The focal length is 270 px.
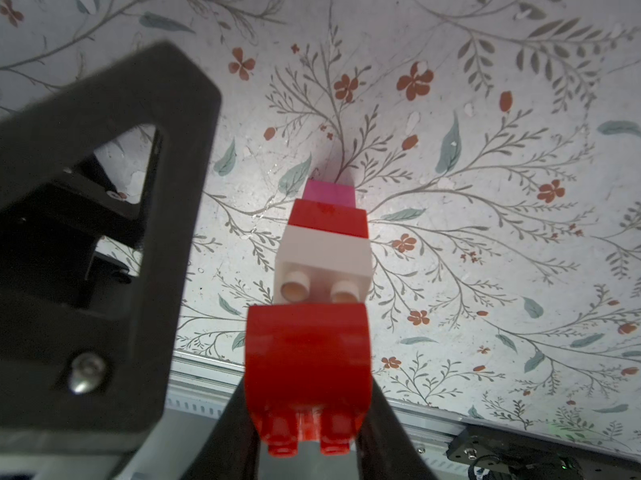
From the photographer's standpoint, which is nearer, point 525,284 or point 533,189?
point 533,189

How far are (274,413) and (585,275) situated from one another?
23.9 cm

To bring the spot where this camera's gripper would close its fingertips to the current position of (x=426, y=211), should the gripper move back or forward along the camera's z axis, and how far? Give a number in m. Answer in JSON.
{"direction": "forward", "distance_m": 0.087}

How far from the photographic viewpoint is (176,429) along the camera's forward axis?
39.5cm

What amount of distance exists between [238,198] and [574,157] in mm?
204

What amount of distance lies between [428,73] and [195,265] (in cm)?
20.9

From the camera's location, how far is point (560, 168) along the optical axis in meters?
0.162

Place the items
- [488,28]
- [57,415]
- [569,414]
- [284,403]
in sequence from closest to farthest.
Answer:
[57,415] → [284,403] → [488,28] → [569,414]

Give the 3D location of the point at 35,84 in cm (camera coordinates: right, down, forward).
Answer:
(-17.6, -9.0, 15.6)

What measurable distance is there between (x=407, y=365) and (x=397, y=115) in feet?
0.724

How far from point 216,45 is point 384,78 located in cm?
9.2

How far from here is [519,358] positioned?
9.93 inches

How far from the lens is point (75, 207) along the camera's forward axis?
10.5 centimetres

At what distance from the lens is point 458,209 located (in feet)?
0.592

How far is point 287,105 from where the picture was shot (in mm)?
154

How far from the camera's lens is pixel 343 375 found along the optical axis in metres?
0.070

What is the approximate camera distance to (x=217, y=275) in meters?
0.229

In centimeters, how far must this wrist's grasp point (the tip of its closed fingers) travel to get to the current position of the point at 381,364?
20.1

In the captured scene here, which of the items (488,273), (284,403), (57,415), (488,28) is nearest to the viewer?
(57,415)

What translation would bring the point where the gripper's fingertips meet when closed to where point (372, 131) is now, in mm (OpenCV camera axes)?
(34, -109, 62)

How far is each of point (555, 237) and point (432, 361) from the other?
0.143 m

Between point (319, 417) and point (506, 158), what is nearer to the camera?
point (319, 417)

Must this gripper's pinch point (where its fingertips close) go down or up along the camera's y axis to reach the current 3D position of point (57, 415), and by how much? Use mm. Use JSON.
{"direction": "up", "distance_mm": 18}

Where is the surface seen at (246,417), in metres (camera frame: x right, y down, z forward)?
(-0.020, 0.045, 0.072)

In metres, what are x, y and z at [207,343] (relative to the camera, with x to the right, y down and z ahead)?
(-0.121, 0.102, 0.281)

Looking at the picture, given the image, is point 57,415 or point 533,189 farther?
point 533,189

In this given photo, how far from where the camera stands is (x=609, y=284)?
202 millimetres
